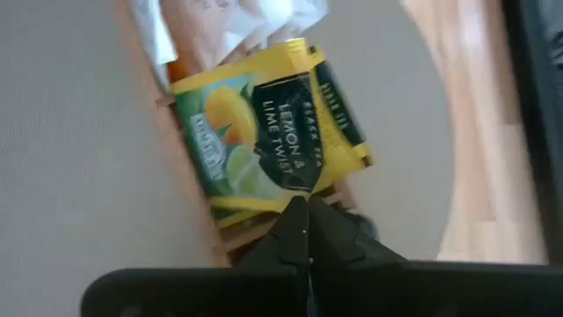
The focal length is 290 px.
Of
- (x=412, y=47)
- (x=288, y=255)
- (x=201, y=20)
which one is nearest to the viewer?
(x=288, y=255)

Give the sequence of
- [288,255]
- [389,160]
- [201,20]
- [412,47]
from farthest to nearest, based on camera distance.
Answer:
[412,47] → [389,160] → [201,20] → [288,255]

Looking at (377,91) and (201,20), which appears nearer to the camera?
(201,20)

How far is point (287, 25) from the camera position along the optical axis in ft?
0.445

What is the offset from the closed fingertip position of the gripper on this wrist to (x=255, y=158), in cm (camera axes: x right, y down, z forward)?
(-2.2, -1.9, 2.3)

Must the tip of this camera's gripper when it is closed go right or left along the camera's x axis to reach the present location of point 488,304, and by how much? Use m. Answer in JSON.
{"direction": "right", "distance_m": 0.017}

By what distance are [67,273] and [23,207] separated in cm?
4.6

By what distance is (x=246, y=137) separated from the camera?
0.433 ft

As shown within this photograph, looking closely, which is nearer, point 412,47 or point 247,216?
point 247,216

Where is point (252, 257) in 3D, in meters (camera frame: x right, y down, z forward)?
(-0.006, 0.021, 0.062)

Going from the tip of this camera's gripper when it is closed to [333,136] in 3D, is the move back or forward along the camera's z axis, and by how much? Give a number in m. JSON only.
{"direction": "forward", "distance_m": 0.025}

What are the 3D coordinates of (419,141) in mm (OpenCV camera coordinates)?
(106, -15, 216)

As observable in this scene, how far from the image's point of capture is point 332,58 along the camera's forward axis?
0.215 meters

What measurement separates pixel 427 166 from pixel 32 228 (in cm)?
26.1

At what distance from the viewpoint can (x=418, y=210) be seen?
8.12 inches

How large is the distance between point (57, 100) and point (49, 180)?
0.163 feet

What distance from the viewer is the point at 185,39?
5.32 inches

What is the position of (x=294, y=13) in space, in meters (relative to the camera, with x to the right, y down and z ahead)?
(0.007, -0.070, 0.136)

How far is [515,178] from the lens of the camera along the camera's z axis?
0.227 meters

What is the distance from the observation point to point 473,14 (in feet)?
0.813

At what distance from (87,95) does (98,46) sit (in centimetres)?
3.5

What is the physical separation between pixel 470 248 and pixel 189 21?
237 millimetres

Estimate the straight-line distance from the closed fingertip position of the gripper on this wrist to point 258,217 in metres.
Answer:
0.035

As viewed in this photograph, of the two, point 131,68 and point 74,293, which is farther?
point 131,68

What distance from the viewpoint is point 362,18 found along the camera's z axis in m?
0.226

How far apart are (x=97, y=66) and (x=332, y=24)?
170 millimetres

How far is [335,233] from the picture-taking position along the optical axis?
2.92 inches
